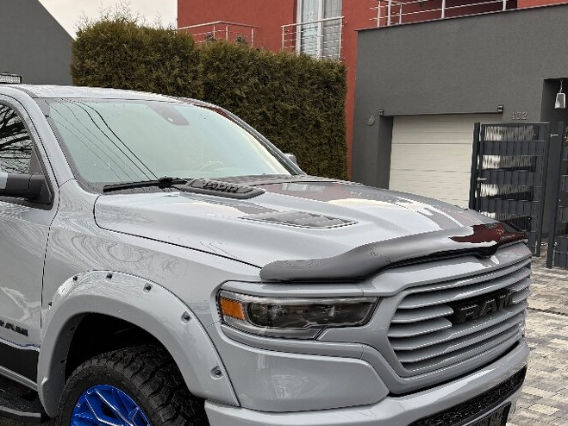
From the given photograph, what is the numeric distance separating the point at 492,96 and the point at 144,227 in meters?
12.5

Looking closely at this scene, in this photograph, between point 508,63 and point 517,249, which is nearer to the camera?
point 517,249

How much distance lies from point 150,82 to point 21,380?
360 inches

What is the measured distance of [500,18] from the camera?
1408 centimetres

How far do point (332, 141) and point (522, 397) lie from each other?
11.1 meters

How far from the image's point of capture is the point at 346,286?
2.43m

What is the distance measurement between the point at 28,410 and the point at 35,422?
0.20 feet

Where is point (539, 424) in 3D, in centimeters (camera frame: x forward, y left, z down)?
(454, -152, 127)

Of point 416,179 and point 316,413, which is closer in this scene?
point 316,413

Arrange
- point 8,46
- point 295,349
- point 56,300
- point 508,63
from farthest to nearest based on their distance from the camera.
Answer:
point 8,46 > point 508,63 > point 56,300 > point 295,349

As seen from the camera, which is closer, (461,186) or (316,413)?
(316,413)

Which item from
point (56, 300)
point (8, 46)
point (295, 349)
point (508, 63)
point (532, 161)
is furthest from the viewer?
point (8, 46)

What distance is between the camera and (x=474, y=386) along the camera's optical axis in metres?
2.83

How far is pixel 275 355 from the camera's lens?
7.74 feet

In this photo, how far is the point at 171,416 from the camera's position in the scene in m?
2.57

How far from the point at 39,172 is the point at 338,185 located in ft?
4.94

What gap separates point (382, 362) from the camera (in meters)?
2.48

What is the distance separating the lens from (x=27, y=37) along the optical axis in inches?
1138

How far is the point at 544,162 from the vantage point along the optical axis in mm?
10039

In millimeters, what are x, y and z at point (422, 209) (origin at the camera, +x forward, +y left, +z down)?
(3190, -577, -9)

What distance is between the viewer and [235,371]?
2.40 m

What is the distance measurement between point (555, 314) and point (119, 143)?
5293 millimetres

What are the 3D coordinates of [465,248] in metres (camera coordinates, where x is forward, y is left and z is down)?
(2.82, -0.67, 0.14)
